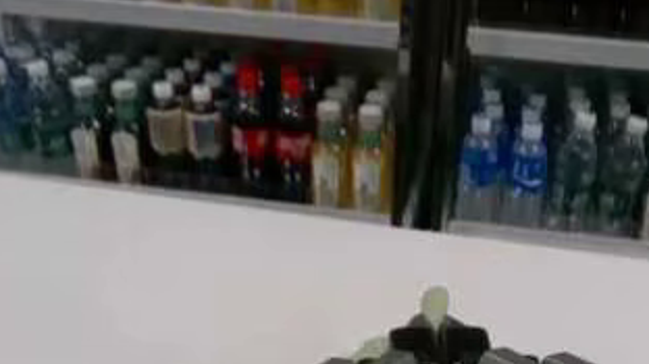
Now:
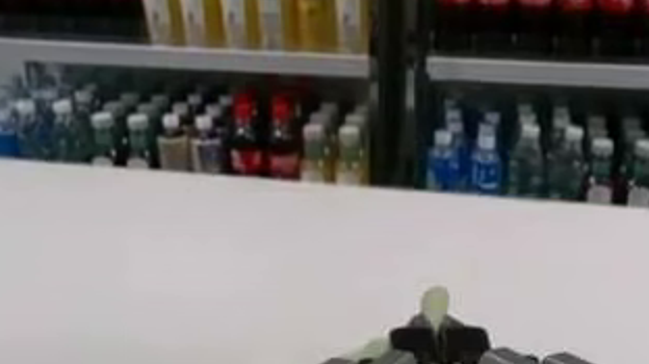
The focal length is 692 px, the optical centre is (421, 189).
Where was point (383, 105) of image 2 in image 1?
[414, 83]
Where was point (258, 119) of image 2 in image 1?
[265, 92]
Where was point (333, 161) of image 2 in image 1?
[351, 146]
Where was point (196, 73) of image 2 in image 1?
[194, 36]
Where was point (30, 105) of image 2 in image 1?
[0, 65]
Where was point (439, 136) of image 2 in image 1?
[477, 122]
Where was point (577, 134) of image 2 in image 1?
[640, 126]
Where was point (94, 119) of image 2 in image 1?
[74, 85]
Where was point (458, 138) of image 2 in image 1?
[498, 125]
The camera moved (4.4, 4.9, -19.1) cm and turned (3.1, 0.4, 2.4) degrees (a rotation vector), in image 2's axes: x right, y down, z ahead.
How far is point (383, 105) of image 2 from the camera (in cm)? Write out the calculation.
Match in image 1: (414, 83)
Lens distortion: small
With the camera's turn undone = (414, 83) rotated by (-3.1, -0.4, -2.4) degrees = (406, 122)
Disparity in x = 406 - 383 = 23 px
Pixels from centre = 406 - 421 = -15 px
Depth = (focal length · move right - pixels from centre · move ahead) / disparity = (692 · 4.4 - (-15) · (-19.1)) / 23 = (3044.8 - 286.5) / 23 = 2758.3 / 23 = 119.9 cm
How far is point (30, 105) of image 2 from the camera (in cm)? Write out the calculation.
Match in image 1: (0, 65)
Lens distortion: small
With the camera's turn undone = (0, 65) rotated by (-3.1, -0.4, -2.4) degrees = (-7, 121)
Disparity in x = -7 - 30 = -37 px
Pixels from centre = -7 - 421 = -428 px
Depth = (focal length · move right - pixels from centre · move ahead) / disparity = (692 · 4.4 - (-428) · (-19.1)) / (-37) = (3044.8 - 8174.8) / (-37) = -5130 / (-37) = 138.6 cm
